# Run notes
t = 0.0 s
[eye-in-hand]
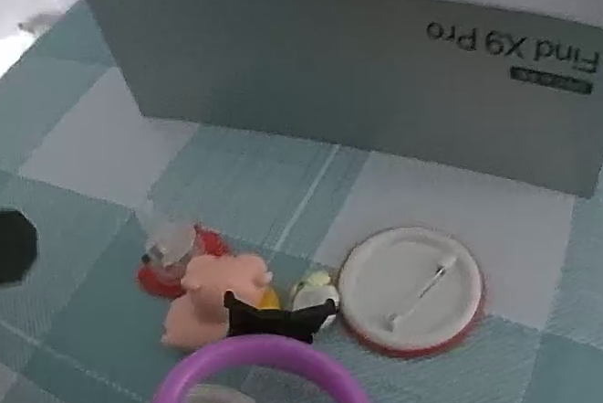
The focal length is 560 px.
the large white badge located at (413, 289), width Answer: 4.1 cm.
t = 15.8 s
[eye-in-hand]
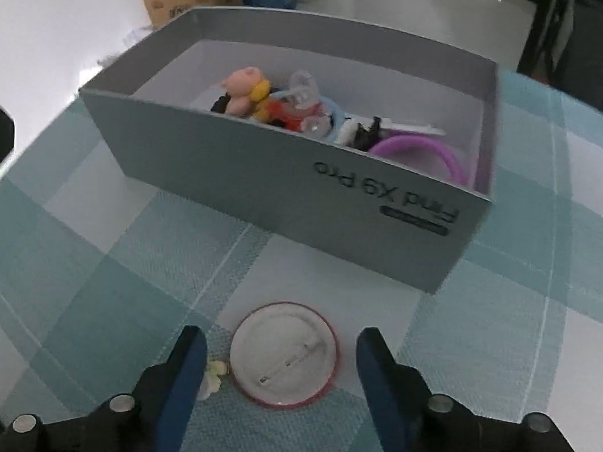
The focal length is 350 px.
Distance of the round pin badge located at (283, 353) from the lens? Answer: 12.9 cm.
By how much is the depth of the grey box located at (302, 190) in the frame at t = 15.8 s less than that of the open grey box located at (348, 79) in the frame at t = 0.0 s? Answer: 4.2 cm.
